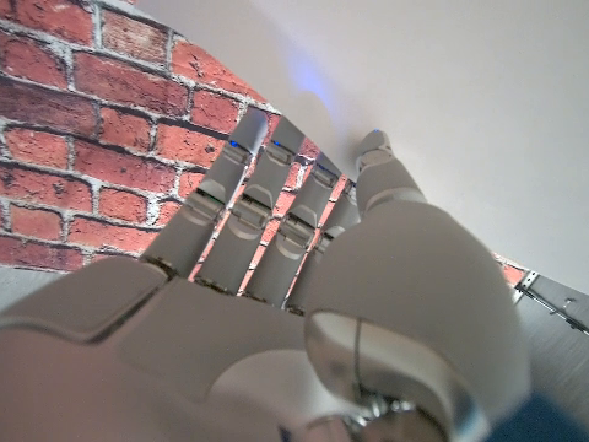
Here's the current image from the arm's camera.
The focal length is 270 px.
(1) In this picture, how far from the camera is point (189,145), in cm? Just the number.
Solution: 52.8
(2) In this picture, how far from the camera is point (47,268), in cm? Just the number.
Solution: 56.8
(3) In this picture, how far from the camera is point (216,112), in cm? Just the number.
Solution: 51.9
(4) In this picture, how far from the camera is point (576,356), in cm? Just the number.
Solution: 147.4
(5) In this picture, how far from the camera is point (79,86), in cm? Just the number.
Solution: 46.8
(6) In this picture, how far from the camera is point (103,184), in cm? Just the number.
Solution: 52.8
